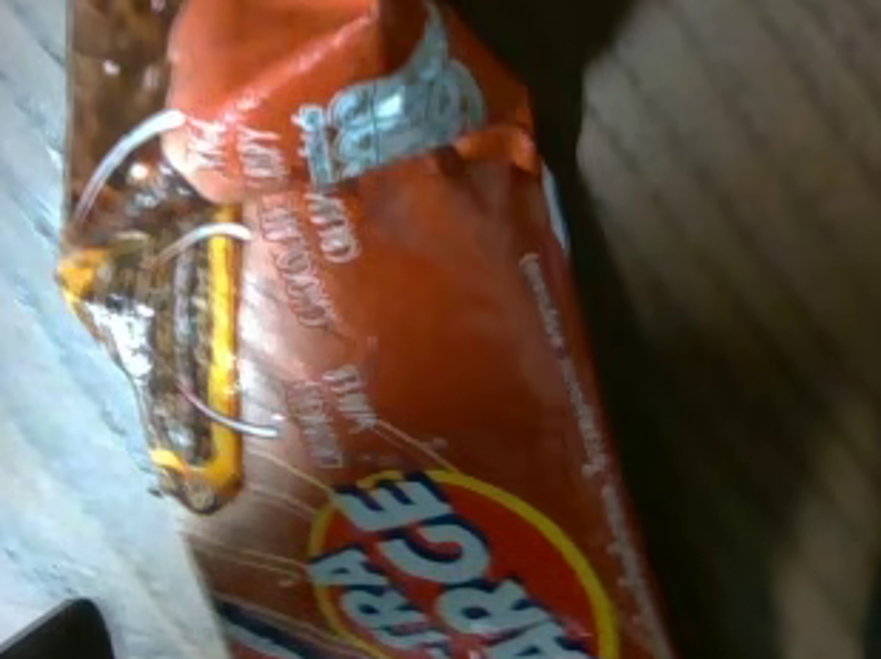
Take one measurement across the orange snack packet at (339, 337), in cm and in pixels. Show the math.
Real size ≈ 3.9 cm
Edge pixels: (137, 392), (569, 276)
Apparent size = sqrt((569 - 137)^2 + (392 - 276)^2) = 447 px
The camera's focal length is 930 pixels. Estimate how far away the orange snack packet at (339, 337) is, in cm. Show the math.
Depth = focal length * real size / apparent size = 930 * 3.9 / 447 = 8.1 cm
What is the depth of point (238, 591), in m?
0.090
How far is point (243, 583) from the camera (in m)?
0.090
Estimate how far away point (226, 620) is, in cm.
9.2
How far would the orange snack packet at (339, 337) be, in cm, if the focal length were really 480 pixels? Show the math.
Depth = focal length * real size / apparent size = 480 * 3.9 / 447 = 4.2 cm
